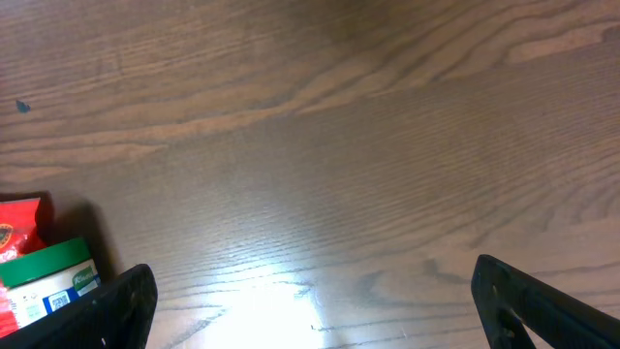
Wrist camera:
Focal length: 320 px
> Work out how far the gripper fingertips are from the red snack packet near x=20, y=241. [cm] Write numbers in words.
Thirty-five centimetres.
